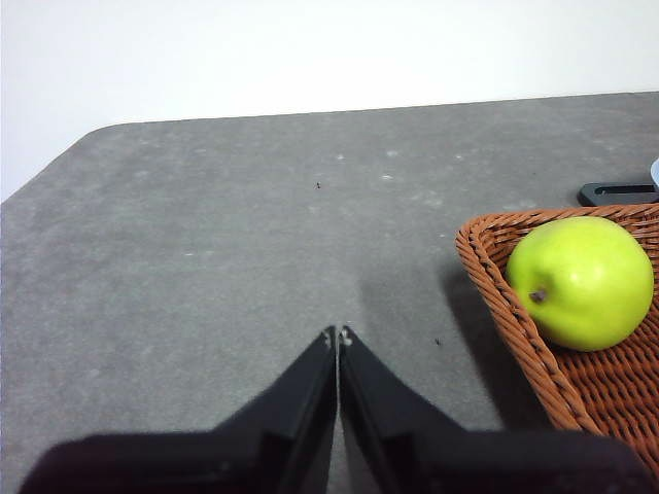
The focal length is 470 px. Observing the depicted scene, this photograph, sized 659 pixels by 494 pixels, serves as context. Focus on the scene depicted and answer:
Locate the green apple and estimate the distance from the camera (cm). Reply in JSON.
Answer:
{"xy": [582, 281], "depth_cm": 23.2}

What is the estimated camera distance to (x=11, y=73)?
670 mm

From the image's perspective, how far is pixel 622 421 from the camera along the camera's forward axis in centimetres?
23.0

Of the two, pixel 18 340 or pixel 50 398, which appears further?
pixel 18 340

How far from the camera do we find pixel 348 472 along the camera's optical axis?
0.742 ft

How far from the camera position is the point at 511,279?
10.26 inches

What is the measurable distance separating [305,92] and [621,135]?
0.439 m

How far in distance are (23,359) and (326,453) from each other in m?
0.279

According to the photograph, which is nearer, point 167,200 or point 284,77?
point 167,200

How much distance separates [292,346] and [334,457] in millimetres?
84

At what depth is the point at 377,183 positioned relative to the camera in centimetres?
50.8

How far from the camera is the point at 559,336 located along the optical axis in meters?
0.245

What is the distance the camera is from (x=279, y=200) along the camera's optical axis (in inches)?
18.97

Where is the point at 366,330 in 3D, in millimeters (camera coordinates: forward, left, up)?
(312, -19, -56)

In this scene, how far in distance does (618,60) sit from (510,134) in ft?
0.921

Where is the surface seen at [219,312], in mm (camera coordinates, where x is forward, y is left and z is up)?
(334, 84, -46)

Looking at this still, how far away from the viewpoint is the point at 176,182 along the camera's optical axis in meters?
0.530

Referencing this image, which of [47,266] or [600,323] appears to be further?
[47,266]

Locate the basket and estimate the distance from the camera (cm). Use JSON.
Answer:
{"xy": [515, 329], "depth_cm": 21.5}
